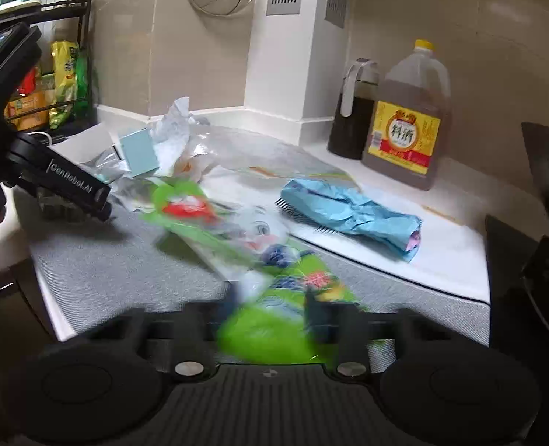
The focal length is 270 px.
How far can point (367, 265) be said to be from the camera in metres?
0.209

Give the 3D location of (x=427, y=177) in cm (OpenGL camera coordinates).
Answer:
(25.4, 7.6, -40.2)

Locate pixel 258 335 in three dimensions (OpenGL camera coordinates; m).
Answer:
(-0.006, -0.044, -0.101)

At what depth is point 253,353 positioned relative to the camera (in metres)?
0.099

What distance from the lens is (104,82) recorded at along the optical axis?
19.20 inches

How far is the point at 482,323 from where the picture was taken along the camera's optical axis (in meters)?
0.148

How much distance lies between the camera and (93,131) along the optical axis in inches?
12.53

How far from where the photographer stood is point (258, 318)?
0.105 m

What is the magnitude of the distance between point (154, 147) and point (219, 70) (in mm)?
323

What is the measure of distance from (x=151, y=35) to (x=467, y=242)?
1.706 ft

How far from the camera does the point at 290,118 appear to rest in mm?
496

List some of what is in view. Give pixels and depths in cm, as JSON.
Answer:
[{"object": "green snack bag", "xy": [274, 310], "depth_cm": 10.8}, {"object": "crumpled blue wrapper", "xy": [351, 210], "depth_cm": 23.5}, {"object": "cooking-wine bottle", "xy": [406, 122], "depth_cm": 38.6}, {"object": "dark jug", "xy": [351, 111], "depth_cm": 44.7}]

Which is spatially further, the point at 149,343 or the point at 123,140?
the point at 123,140

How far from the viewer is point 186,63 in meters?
0.403

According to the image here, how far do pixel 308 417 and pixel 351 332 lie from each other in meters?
0.037

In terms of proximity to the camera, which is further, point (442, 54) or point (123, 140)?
point (442, 54)

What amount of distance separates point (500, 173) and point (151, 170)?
0.575 metres

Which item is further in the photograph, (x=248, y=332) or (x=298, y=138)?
(x=298, y=138)
